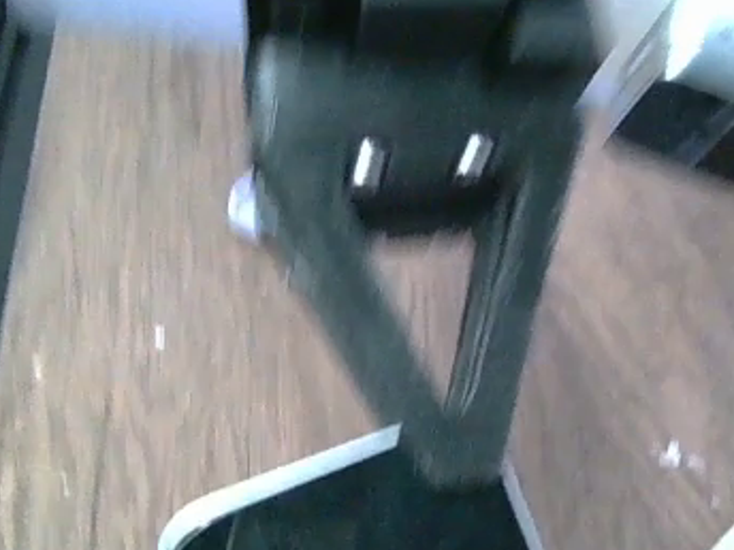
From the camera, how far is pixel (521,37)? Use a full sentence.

The camera sees pixel (521,37) at a depth of 5.9 inches.

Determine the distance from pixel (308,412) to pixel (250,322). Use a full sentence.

In the real scene, pixel (308,412) and pixel (250,322) are separated by 2.4 inches, point to point.

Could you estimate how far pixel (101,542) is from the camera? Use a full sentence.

The z-distance from the camera to pixel (101,542) is 13.0 inches.

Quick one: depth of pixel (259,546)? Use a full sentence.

The camera is separated from pixel (259,546) by 6.2 inches.

